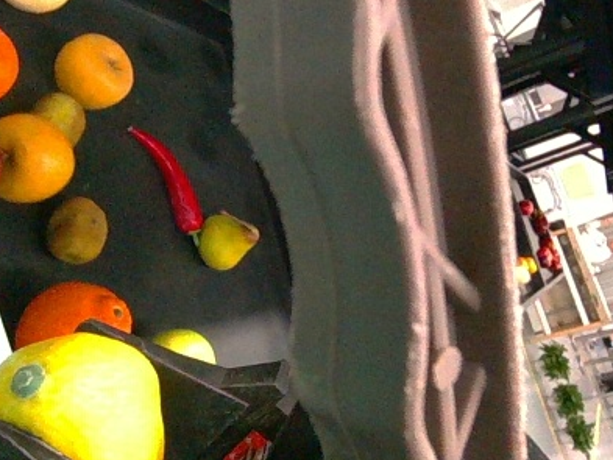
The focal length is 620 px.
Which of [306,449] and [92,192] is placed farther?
[92,192]

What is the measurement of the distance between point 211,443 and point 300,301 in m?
0.141

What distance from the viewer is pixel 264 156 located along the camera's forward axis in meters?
0.063

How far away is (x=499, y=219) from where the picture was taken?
63 millimetres

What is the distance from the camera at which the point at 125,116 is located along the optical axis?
0.776 meters

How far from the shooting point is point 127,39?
0.825 metres

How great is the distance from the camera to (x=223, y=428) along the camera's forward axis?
7.54 inches

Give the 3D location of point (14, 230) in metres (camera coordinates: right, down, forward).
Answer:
(-0.268, 0.000, 0.579)

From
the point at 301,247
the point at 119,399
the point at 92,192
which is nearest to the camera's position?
the point at 301,247

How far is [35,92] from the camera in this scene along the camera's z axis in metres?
0.655

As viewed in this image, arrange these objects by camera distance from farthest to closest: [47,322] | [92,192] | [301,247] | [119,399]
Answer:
[92,192] → [47,322] → [119,399] → [301,247]

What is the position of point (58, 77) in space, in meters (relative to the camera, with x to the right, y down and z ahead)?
(-0.266, -0.164, 0.666)

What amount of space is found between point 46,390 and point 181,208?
637mm

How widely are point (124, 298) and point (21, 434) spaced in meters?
0.546

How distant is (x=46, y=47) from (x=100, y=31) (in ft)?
0.354

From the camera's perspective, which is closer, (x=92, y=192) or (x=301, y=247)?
(x=301, y=247)

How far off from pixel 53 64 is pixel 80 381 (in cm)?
61.0

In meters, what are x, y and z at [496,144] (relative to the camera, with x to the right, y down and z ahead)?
(0.019, -0.009, 0.061)

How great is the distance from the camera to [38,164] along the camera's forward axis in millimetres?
545

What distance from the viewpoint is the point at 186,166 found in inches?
33.76

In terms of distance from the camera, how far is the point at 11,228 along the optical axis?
578 mm

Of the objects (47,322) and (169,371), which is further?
(47,322)

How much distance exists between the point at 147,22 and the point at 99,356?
0.802 m
